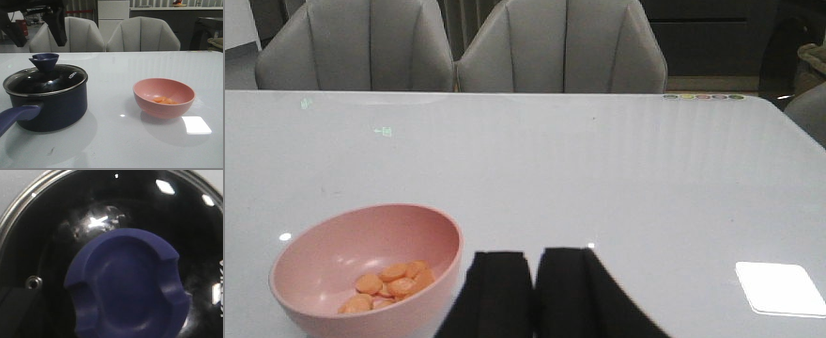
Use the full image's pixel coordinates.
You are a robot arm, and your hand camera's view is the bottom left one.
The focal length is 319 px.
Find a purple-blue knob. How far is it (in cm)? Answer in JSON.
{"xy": [127, 294], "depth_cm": 15.1}
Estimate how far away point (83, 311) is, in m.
0.146
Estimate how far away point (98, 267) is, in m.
0.150
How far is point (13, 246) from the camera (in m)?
0.195
